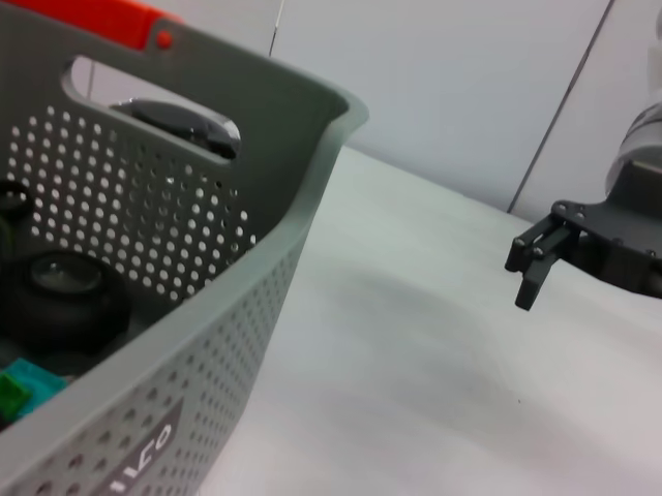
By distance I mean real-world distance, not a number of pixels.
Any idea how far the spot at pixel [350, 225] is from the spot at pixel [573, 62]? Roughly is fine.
It comes to 347 mm.
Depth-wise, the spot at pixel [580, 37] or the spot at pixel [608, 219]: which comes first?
The spot at pixel [608, 219] is nearer the lens.
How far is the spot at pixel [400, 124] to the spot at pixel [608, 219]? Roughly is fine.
They're about 524 mm apart.
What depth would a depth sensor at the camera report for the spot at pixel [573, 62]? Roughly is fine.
748 mm.
